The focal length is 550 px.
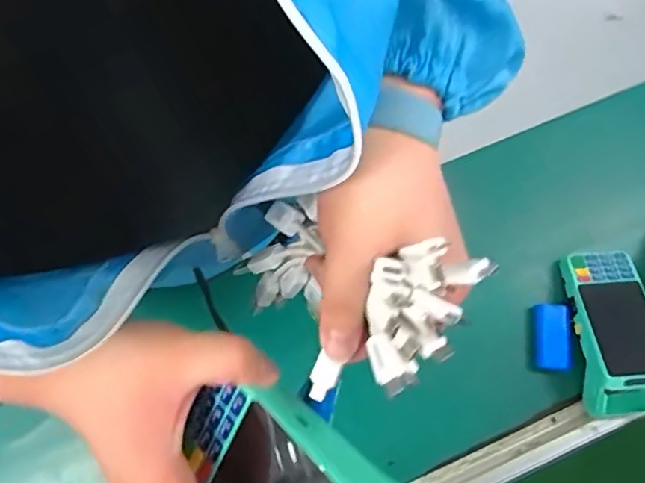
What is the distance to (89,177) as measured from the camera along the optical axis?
34.3cm

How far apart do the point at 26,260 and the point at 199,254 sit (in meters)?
0.100

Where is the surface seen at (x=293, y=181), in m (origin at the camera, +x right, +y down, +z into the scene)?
(-0.014, -0.028, 0.261)

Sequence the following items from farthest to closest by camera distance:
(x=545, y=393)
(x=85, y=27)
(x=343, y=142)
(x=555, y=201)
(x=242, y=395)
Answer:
(x=555, y=201)
(x=545, y=393)
(x=85, y=27)
(x=242, y=395)
(x=343, y=142)

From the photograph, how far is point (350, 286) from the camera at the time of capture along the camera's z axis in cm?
25.0

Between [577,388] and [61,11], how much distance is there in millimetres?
560

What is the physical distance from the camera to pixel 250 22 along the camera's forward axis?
318 millimetres

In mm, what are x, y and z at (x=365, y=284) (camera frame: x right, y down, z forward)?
(20, 20, 248)

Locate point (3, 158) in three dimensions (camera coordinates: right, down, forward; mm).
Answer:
(-184, -48, 323)

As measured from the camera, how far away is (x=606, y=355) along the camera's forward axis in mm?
529

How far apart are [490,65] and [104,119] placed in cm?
22.9

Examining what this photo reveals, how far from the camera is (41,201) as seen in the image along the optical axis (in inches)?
13.10

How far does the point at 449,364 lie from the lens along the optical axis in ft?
2.082

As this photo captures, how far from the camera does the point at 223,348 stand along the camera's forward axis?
0.894ft

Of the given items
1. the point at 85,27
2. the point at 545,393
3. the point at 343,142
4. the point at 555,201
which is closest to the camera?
the point at 343,142

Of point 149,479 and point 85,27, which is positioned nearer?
point 149,479

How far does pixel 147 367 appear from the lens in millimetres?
270

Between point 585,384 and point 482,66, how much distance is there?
16.17 inches

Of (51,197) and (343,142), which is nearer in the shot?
(343,142)

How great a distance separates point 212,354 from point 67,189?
0.150 metres

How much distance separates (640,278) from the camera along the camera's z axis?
580mm

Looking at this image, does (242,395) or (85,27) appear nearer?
(242,395)

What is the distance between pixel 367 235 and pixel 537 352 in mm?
419
